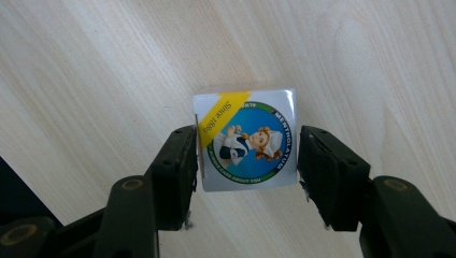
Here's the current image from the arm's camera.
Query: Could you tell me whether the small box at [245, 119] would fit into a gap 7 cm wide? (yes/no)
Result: yes
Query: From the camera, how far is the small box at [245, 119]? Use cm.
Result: 9.5 cm
